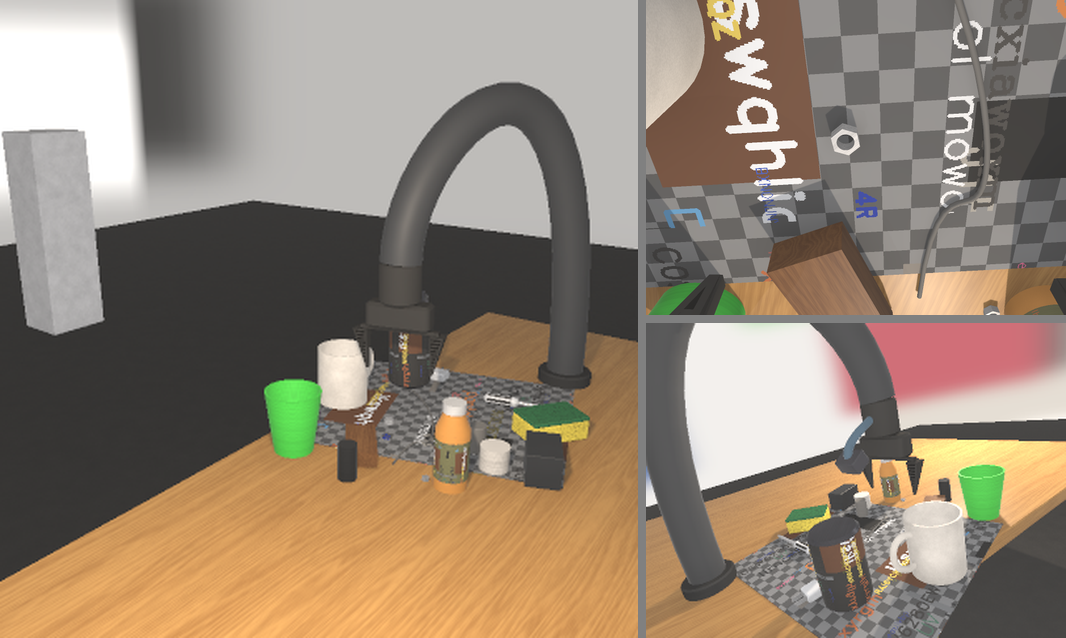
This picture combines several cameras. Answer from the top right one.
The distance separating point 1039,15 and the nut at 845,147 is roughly 104 mm.
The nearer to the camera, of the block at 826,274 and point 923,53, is point 923,53.
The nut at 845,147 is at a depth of 184 mm.
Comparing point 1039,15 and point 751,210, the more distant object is point 751,210.
